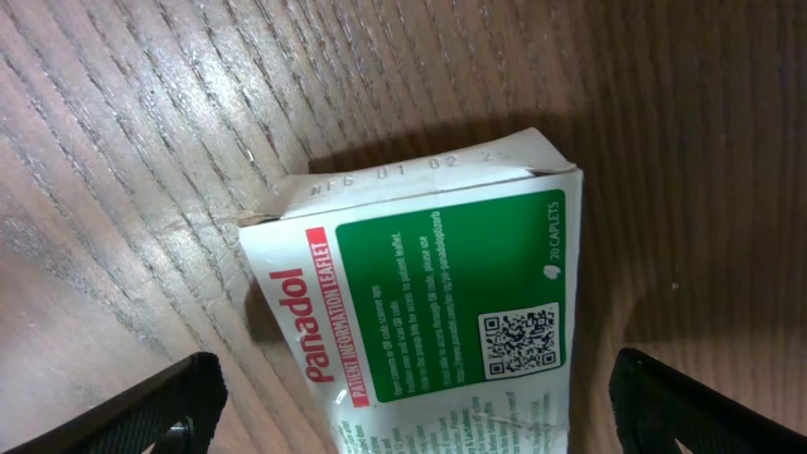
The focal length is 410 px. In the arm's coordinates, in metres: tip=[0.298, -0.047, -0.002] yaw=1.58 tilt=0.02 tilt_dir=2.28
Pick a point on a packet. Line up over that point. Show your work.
Packet: pixel (412, 252)
Spot straight below the gripper: (401, 372)
Gap right in the image ≈ 0.001 m
Gap up in the image ≈ 0.041 m
Image right, in the arm's axes = (cos(yaw), sin(yaw)) = (cos(1.58), sin(1.58)) = (-0.009, 1.000)
Image up, in the arm's axes = (-sin(yaw), cos(yaw)) = (-1.000, -0.009)
Move = gap right × image right + gap up × image up = 0.001 × (-0.009, 1.000) + 0.041 × (-1.000, -0.009) = (-0.041, 0.001) m
Goal = tip + move = (0.298, -0.047) + (-0.041, 0.001) = (0.257, -0.046) m
Distance to move = √((-0.041)² + 0.001²) = 0.041 m
Lined up before the move (within 0.02 m)? 0.041 ≥ 0.02, so no
